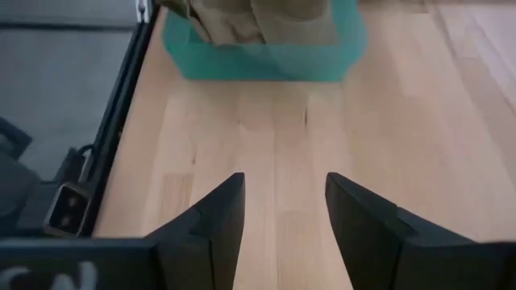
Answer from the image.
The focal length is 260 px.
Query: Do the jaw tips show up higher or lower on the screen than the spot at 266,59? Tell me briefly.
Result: The jaw tips are lower in the camera image.
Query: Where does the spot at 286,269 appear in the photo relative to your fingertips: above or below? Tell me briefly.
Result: The spot at 286,269 appears below the fingertips in the photo.
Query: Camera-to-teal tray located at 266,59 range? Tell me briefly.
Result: 0.346 m, roughly.
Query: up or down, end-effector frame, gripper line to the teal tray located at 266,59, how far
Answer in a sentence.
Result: Moving 0.038 m up aligns it.
